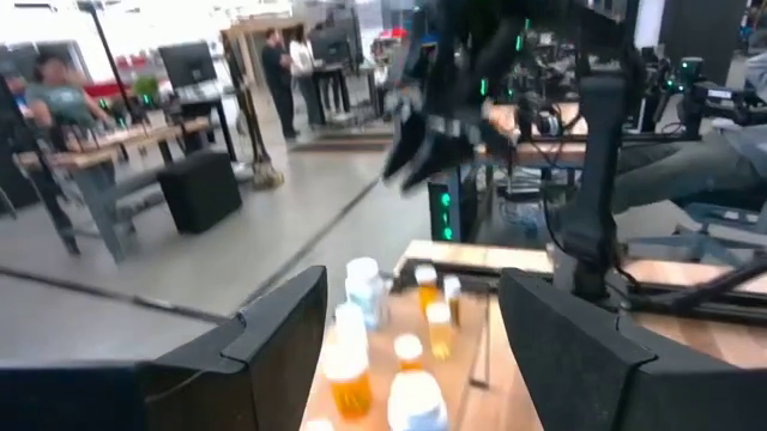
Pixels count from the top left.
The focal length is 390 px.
Input: tcp to the white cap at pixel (451, 283) along the approach axis, how far
[inches] Format: JSON
Output: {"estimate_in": 13.2}
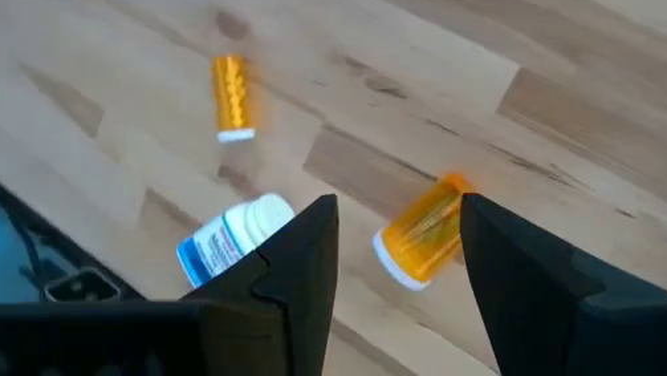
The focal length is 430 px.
Input: tcp to the orange medicine bottle at pixel (417, 243) along the approach axis, how far
[inches] Format: JSON
Output: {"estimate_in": 5.0}
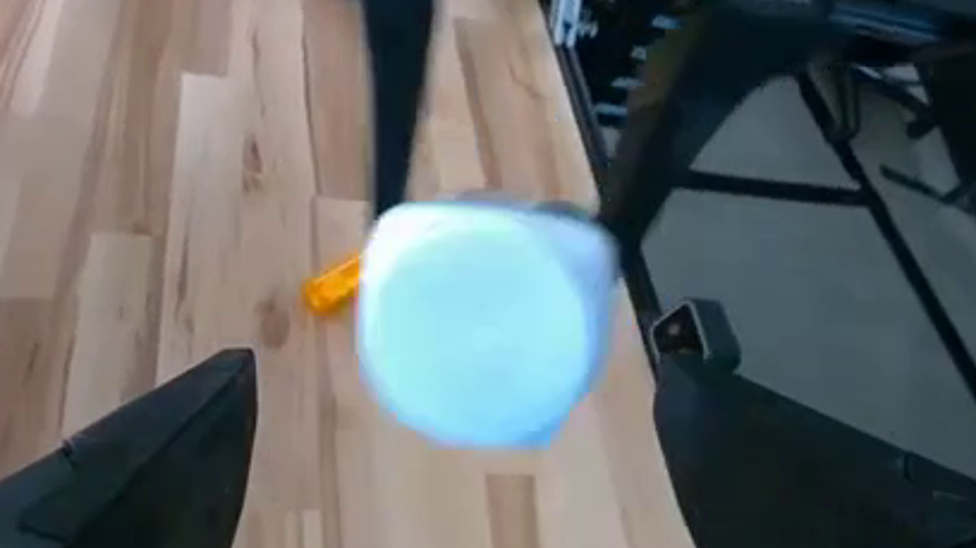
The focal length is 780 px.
Input: tcp to the white bottle at pixel (484, 271) along the approach axis, how far
[inches] Format: JSON
Output: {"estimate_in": 1.0}
